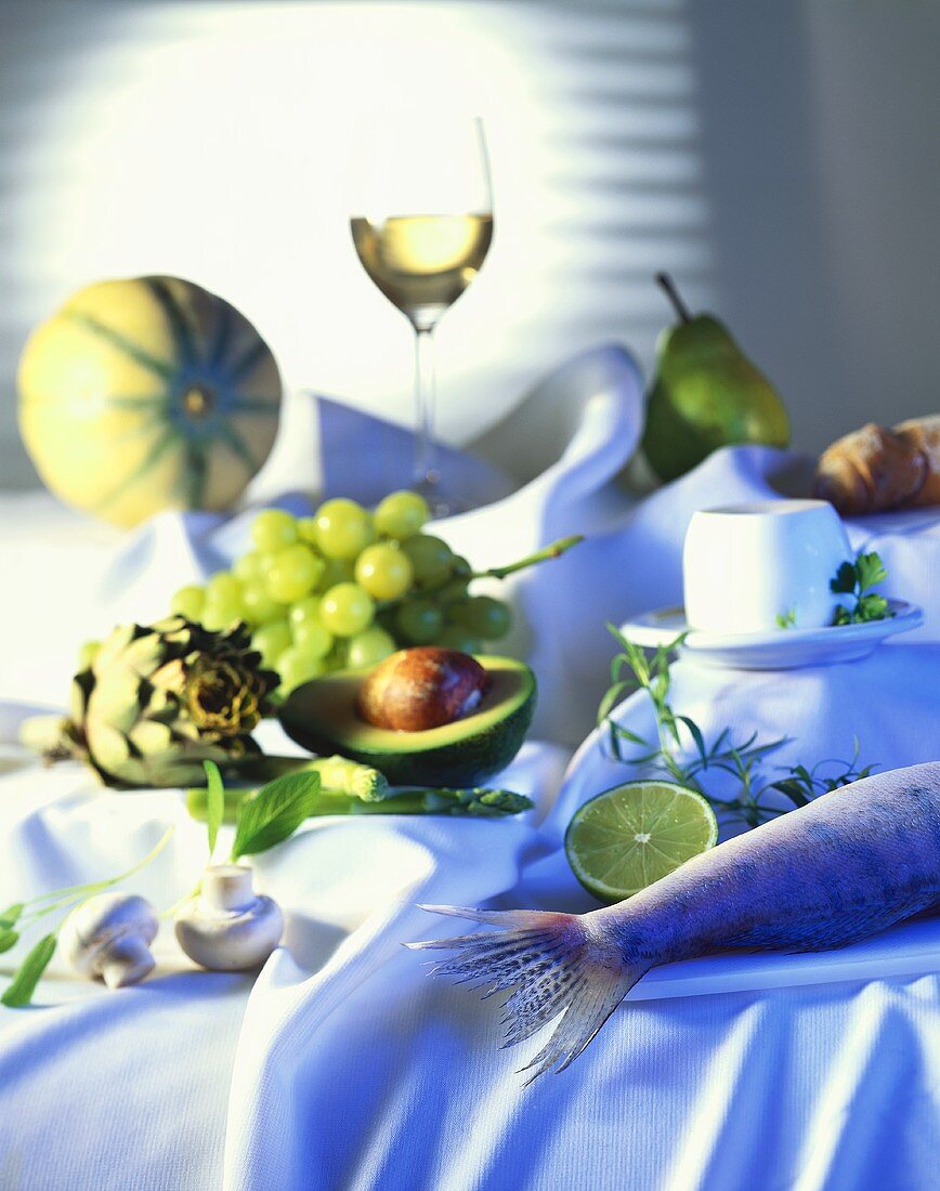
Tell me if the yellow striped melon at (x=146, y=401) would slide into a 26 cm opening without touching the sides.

Yes

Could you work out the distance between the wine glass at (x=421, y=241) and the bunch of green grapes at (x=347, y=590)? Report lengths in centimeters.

21.5 cm

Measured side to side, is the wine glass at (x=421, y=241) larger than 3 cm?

Yes

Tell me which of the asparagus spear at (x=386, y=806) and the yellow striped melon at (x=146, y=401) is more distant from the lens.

The yellow striped melon

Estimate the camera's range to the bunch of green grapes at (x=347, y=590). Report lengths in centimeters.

100.7 cm

